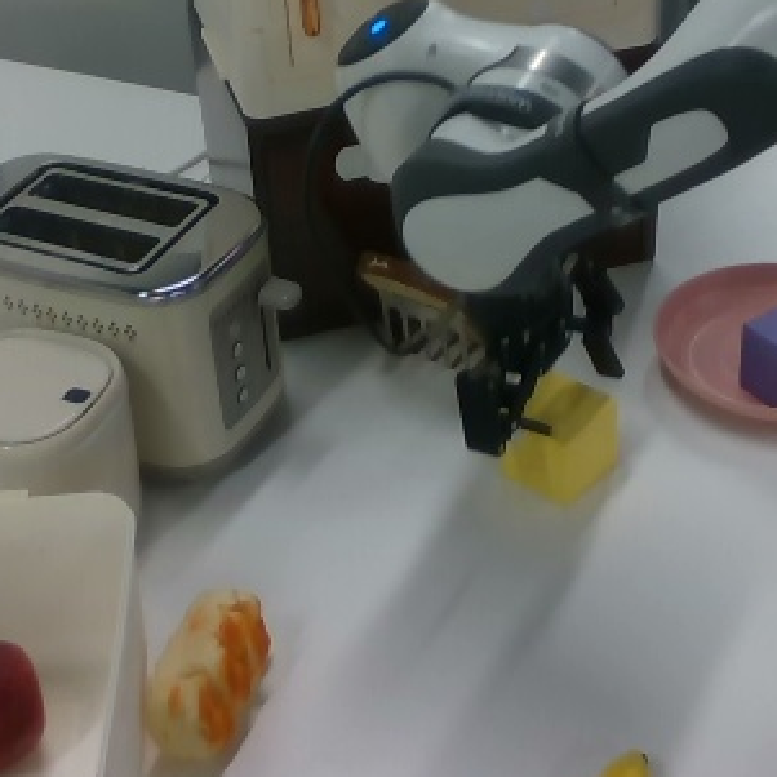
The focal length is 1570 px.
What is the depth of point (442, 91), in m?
0.948
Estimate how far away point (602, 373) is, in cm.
115.5
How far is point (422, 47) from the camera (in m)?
0.936
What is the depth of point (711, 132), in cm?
75.9
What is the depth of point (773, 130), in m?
0.750
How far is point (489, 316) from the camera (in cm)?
104.3
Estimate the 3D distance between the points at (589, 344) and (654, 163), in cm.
37.7
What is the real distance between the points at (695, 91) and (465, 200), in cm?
14.8
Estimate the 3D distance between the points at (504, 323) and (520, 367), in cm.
4.4
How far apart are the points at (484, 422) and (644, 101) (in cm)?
37.0
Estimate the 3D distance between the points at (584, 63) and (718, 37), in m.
0.168
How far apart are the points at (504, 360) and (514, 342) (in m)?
0.014
